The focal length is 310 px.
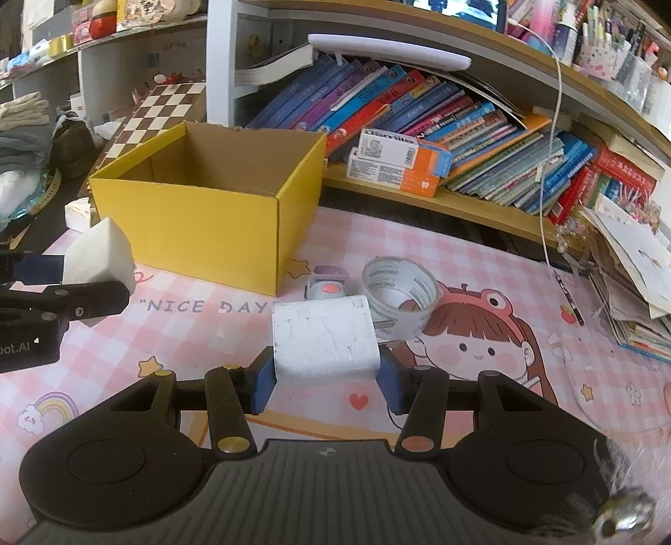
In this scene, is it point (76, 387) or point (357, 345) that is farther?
point (76, 387)

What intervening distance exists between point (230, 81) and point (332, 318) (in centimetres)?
41.6

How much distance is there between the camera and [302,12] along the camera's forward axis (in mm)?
386

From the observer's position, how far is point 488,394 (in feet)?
0.24

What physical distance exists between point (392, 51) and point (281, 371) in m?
0.39

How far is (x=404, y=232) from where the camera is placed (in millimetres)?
457

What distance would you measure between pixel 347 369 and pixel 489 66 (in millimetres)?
661

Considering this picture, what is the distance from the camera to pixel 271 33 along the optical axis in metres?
0.52

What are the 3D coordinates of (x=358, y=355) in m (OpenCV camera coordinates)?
(0.014, 0.032, 0.130)

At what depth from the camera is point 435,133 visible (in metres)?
0.45

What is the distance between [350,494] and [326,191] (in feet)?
1.71

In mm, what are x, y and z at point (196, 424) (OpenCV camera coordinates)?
(-105, 118, 218)

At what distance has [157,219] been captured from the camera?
0.29m

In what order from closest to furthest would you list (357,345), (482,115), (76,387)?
(357,345) → (76,387) → (482,115)

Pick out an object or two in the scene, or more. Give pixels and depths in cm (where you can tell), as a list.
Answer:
- box (201, 226): 28.5 cm
- small toy car (327, 285): 29.6 cm
- white cable (542, 184)
- white charger plug (325, 337): 13.5 cm

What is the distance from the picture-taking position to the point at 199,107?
0.46m

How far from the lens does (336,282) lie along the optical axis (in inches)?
11.86

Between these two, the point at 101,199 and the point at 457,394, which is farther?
the point at 101,199
